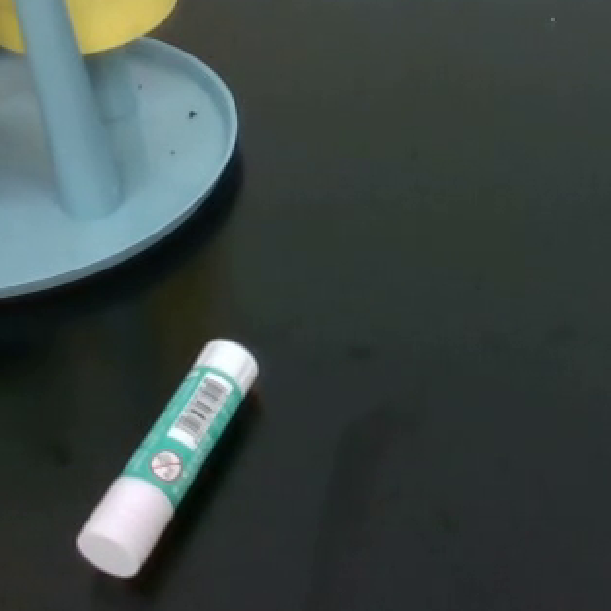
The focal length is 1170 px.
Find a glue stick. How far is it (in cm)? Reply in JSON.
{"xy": [121, 532], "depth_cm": 32.9}
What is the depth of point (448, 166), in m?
0.486
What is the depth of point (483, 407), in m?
0.388
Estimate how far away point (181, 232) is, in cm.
45.6
